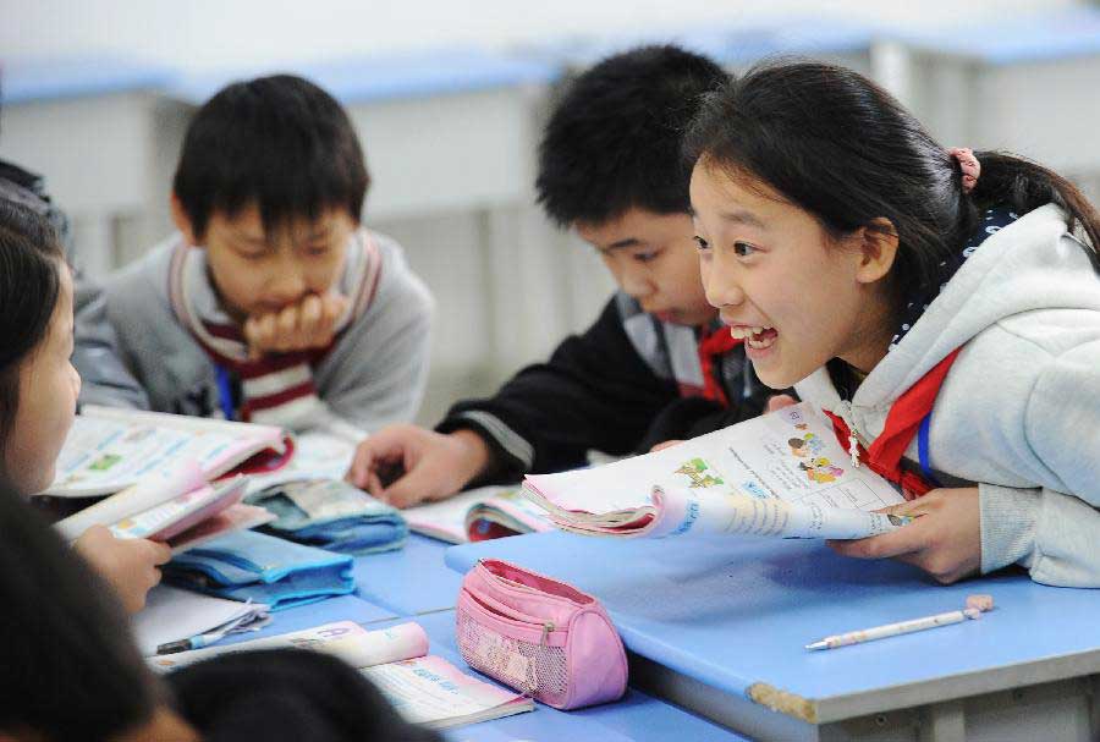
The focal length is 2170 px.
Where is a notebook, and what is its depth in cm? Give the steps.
Pixel: (389, 672)
Endpoints: (150, 658), (532, 702)
Apparent size = sqrt((532 - 150)^2 + (702 - 658)^2) = 385 px
Real size: about 29.4 cm
Depth = focal length * real size / apparent size = 2170 * 29.4 / 385 = 165.7 cm
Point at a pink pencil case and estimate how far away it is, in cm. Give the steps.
Pixel: (539, 636)
Endpoints: (461, 589), (625, 688)
Apparent size = sqrt((625 - 461)^2 + (688 - 589)^2) = 192 px
Real size: about 14.3 cm
Depth = focal length * real size / apparent size = 2170 * 14.3 / 192 = 161.6 cm
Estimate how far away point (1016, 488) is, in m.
1.711
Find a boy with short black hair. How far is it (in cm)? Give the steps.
Pixel: (634, 329)
Endpoints: (513, 479), (704, 58)
Apparent size = sqrt((704 - 513)^2 + (479 - 58)^2) = 462 px
Real size: about 48.4 cm
Depth = focal length * real size / apparent size = 2170 * 48.4 / 462 = 227.3 cm
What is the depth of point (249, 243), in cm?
259.1
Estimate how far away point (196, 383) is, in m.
2.729
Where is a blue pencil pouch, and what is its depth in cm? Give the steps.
Pixel: (262, 570)
Endpoints: (166, 565), (352, 577)
Apparent size = sqrt((352 - 166)^2 + (577 - 565)^2) = 186 px
Real size: about 16.7 cm
Depth = focal length * real size / apparent size = 2170 * 16.7 / 186 = 194.8 cm
